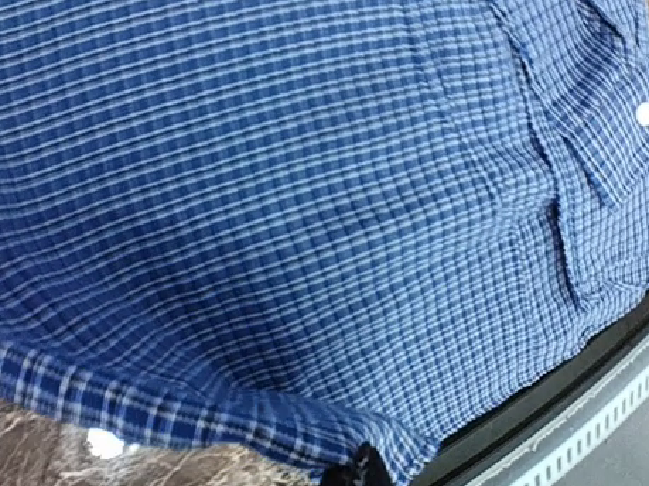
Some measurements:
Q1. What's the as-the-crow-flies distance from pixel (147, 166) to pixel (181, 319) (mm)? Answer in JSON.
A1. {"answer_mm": 60}

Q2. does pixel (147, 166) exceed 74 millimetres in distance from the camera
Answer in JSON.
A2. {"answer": true}

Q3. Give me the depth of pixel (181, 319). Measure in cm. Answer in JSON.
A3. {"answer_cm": 18.2}

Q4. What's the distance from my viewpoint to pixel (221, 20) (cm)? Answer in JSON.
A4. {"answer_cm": 16.2}

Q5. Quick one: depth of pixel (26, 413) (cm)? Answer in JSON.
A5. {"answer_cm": 17.0}

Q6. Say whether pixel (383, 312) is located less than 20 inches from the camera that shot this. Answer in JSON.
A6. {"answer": true}

